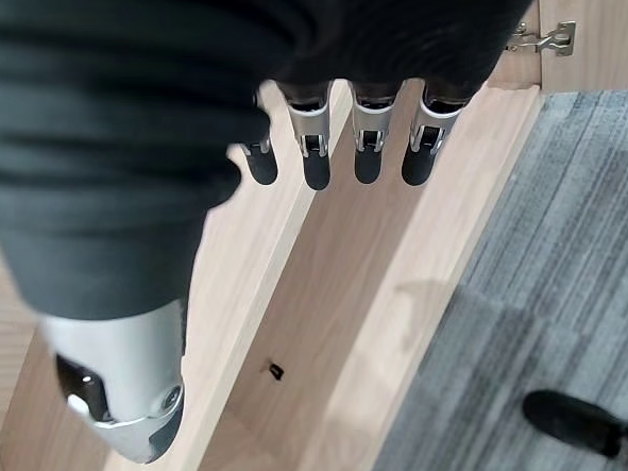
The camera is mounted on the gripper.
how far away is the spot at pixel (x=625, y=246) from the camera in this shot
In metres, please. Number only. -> 0.493
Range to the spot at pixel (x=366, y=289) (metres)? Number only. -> 0.616
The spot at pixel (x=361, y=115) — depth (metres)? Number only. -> 0.148
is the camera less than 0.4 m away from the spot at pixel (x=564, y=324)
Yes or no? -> no
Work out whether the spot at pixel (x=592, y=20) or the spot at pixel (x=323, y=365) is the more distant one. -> spot at pixel (x=323, y=365)
